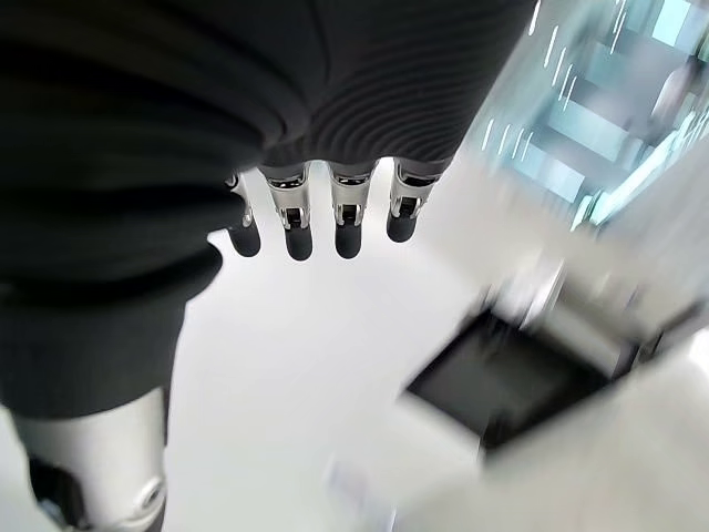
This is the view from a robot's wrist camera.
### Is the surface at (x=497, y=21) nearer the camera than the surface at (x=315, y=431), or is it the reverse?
The surface at (x=497, y=21), by the look of it.

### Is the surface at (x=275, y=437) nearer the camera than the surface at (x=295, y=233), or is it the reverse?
The surface at (x=295, y=233), by the look of it.

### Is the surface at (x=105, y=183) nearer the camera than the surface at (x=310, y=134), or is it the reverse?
The surface at (x=105, y=183), by the look of it.

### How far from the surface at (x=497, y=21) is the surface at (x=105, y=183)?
It comes to 64 mm.

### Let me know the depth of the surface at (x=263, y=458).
It's about 951 mm away.

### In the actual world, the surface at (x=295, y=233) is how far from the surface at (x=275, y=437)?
About 931 mm apart.

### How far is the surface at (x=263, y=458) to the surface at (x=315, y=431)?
It's about 158 mm.

